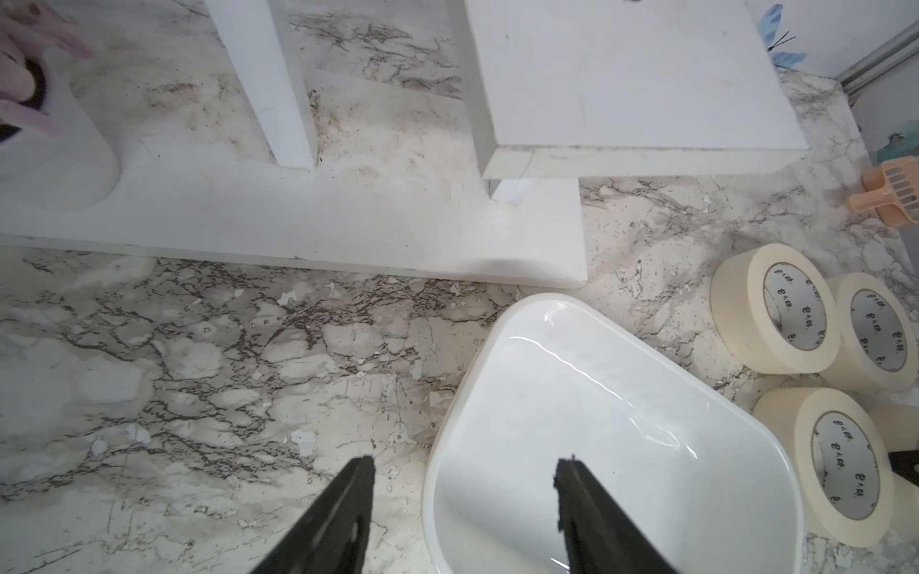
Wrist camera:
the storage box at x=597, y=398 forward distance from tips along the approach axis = 5 inches.
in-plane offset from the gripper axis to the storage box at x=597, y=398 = 4 inches right, 4 inches down.
